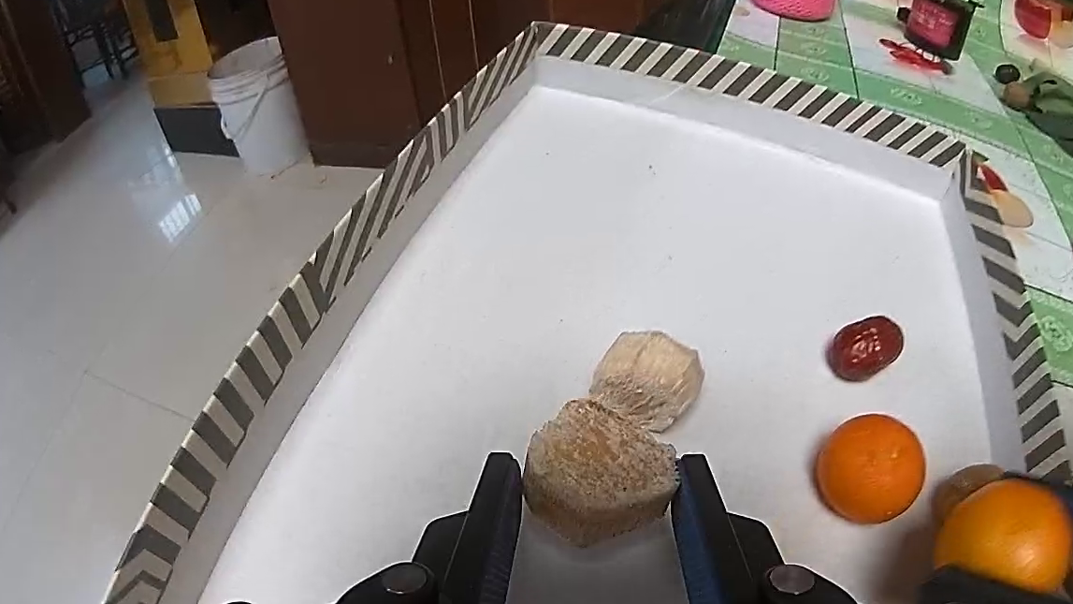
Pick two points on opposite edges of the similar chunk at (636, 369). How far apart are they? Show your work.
Real span ≈ 2.7 cm
Edges: (605, 352), (694, 402)
Span in pixels = √((694 − 605)² + (402 − 352)²) = 102 px
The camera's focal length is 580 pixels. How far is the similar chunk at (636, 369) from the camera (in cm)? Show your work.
Distance = focal length × real span ÷ span in pixels = 580 × 2.7 ÷ 102 = 15.4 cm
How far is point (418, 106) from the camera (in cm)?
137.5
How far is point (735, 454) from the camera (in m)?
0.16
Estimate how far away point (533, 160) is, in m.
0.24
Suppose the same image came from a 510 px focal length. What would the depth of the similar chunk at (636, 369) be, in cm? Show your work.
Distance = focal length × real span ÷ span in pixels = 510 × 2.7 ÷ 102 = 13.5 cm
